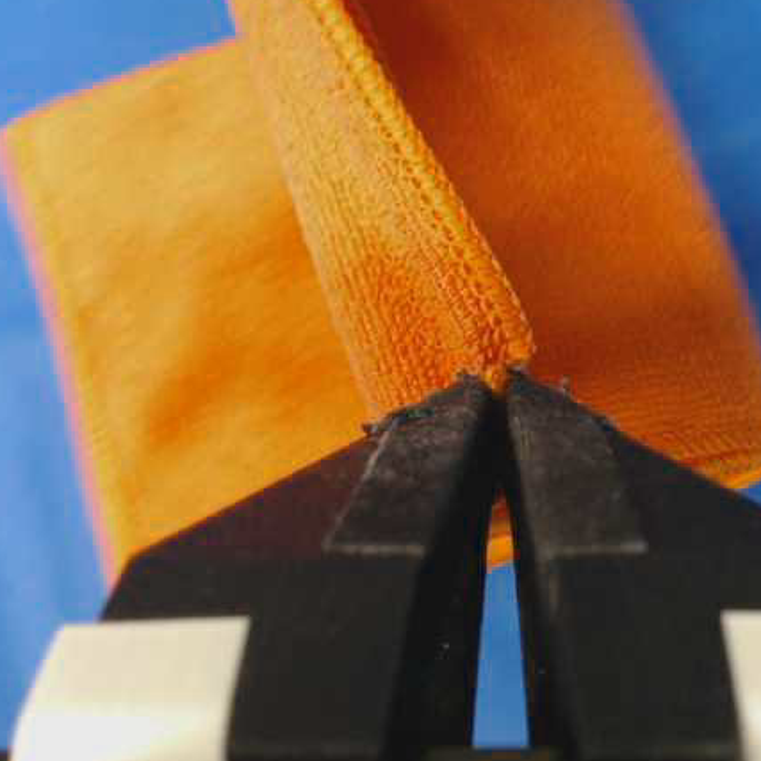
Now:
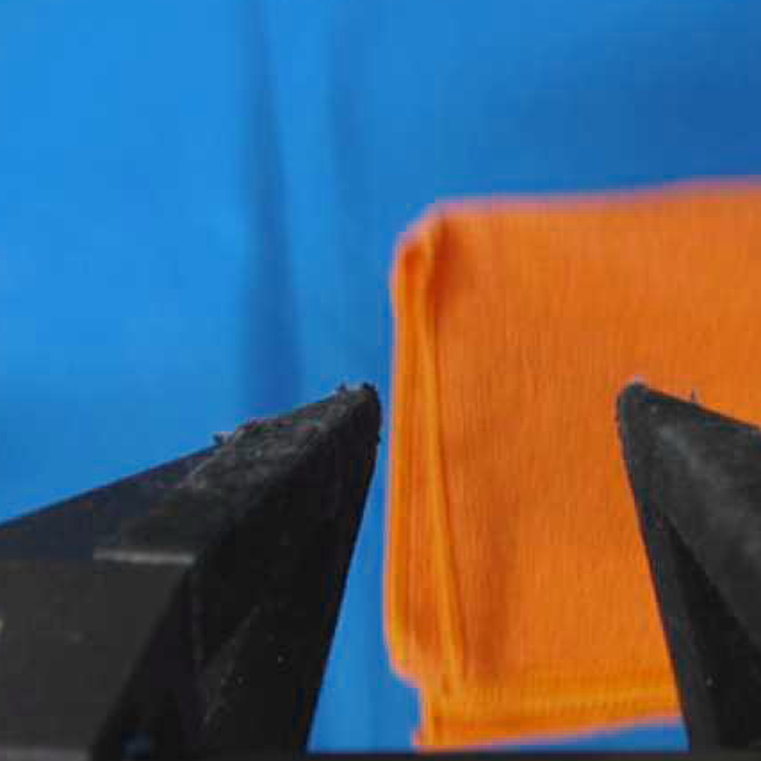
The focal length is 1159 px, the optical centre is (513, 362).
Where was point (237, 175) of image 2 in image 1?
out of view
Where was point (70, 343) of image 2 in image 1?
out of view
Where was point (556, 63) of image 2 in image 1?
out of view
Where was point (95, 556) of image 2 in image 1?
on the gripper
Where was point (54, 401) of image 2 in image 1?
out of view
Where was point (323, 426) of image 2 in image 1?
on the gripper
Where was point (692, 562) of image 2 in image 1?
on the gripper
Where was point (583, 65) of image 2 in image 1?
out of view
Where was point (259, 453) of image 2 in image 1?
on the gripper
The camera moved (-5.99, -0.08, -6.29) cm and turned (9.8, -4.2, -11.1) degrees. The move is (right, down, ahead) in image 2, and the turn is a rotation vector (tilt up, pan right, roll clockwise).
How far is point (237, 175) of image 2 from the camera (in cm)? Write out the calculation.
In image 1: out of view, so can't triangulate
Depth by eye ≈ 39.9 cm
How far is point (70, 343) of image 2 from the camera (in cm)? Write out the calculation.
In image 1: out of view, so can't triangulate
Depth by eye ≈ 38.2 cm
